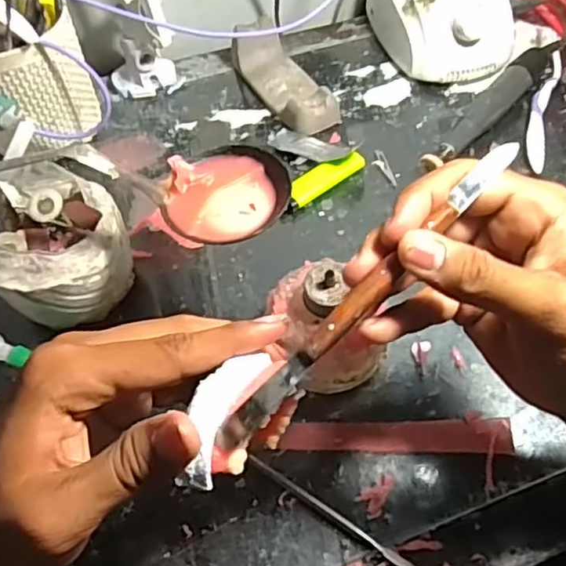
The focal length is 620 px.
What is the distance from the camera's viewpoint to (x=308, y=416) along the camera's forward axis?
0.382 metres

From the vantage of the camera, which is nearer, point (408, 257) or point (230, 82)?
point (408, 257)

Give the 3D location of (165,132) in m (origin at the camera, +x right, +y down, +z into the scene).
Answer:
(-0.099, -0.130, 0.528)

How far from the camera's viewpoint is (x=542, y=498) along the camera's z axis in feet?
1.149

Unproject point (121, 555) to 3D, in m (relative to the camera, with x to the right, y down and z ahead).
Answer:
(-0.084, 0.142, 0.349)

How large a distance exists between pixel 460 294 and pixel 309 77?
1.174ft

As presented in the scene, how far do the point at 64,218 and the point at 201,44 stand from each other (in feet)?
0.890

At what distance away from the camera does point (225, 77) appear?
56.3 centimetres

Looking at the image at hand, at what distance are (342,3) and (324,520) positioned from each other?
0.498 m

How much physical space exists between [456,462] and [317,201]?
0.213 meters

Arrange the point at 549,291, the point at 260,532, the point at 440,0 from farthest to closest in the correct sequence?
the point at 440,0 > the point at 260,532 > the point at 549,291

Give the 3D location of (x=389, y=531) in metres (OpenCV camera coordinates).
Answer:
(0.058, 0.133, 0.344)

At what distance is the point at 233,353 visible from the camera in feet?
0.878

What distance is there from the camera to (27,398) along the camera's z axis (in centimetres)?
24.9

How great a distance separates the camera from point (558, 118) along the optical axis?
50.5 cm

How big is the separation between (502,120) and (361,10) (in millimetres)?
207

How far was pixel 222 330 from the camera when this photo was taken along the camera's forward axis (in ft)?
0.886

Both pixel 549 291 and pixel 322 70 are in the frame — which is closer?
pixel 549 291

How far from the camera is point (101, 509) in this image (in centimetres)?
23.6

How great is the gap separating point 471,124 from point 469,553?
12.14 inches

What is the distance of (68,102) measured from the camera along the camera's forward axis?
18.75 inches

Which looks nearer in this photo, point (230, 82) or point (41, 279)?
point (41, 279)

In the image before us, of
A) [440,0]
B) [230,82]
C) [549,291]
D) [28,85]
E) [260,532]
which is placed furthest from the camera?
[230,82]
